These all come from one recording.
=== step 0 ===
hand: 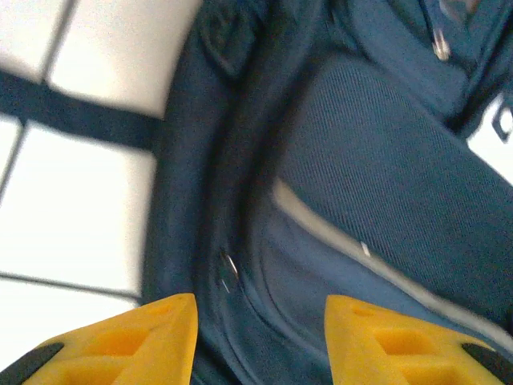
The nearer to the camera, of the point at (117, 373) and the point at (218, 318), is the point at (117, 373).
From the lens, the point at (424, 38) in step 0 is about 216 mm away.
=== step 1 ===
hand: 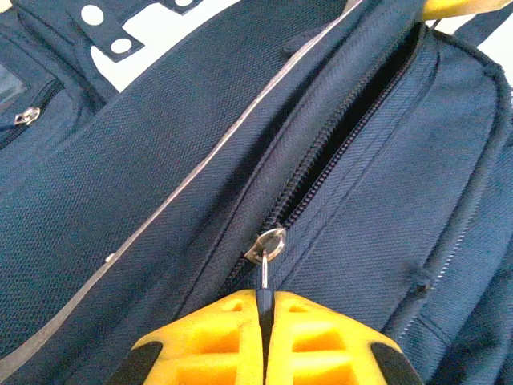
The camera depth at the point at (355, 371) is 57 mm.
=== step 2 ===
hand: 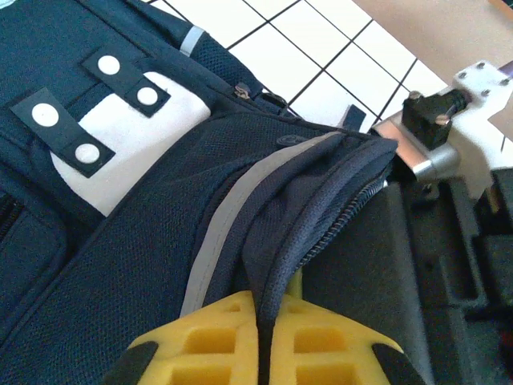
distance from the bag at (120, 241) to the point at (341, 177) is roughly 121 mm
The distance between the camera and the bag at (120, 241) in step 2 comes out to 163 mm.
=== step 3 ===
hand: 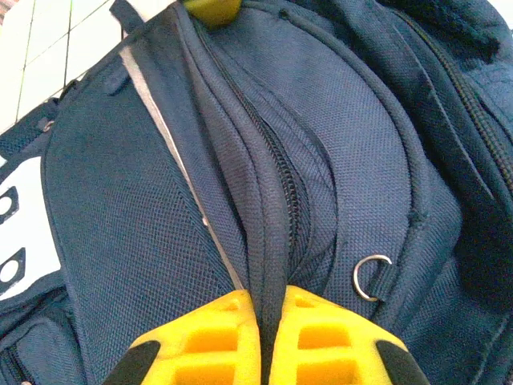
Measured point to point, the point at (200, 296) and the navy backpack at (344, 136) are 85 mm apart.
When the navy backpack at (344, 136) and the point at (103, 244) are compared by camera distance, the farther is the point at (103, 244).
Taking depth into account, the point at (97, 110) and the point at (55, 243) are 94 mm apart.
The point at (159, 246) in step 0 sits 177 mm from the camera.
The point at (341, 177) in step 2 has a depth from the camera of 93 mm.
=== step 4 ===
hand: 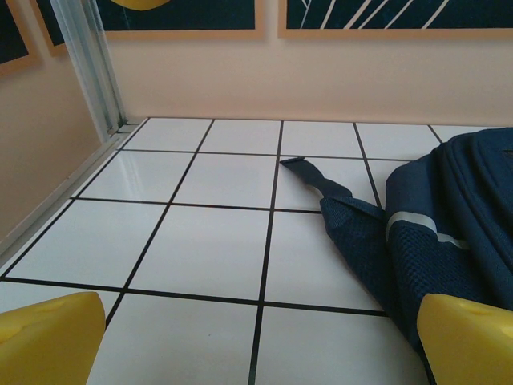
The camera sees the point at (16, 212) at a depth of 328 mm.
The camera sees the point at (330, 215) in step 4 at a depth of 270 mm.
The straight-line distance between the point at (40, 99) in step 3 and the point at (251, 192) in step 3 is 436 mm.
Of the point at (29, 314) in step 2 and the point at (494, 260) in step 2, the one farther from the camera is the point at (29, 314) in step 2.
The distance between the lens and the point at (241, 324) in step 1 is 71 mm.
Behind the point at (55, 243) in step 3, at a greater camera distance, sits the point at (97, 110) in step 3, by 39 mm.
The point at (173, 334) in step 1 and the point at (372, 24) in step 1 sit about 120 mm from each other.
